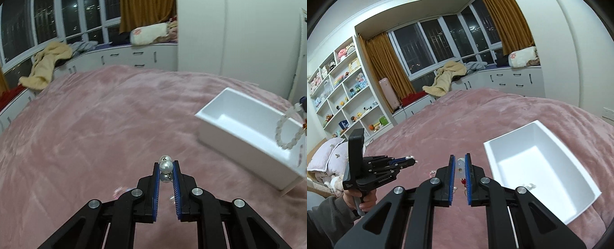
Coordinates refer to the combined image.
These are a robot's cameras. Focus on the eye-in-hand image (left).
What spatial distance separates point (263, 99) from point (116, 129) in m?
0.598

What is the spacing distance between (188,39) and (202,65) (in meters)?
0.256

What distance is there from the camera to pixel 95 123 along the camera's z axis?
421 millimetres

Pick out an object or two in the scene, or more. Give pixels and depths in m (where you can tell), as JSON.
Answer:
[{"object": "pink bedspread", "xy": [95, 123], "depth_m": 0.421}, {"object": "frosted bead bracelet", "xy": [288, 131]}, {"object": "white box", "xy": [247, 120], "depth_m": 0.359}]

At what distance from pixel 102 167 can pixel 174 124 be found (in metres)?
0.235

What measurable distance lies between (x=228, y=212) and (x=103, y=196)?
271 mm

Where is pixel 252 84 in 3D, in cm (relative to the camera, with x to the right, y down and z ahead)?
(97.1, -42.2, 107.2)

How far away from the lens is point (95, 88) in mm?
567

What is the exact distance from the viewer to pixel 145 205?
2.76 inches

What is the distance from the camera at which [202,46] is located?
3.145 feet

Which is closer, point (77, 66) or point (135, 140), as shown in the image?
point (135, 140)

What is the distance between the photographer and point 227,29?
84.7 cm

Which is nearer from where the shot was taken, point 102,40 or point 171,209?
point 171,209

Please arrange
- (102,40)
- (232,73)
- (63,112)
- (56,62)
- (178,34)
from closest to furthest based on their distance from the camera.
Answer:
(63,112)
(178,34)
(232,73)
(56,62)
(102,40)

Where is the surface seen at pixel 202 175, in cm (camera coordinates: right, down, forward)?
(10.7, 11.3, 27.4)

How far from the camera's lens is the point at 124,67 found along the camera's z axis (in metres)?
0.746

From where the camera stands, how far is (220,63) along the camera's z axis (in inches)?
39.25

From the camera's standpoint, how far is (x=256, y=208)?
0.608 ft
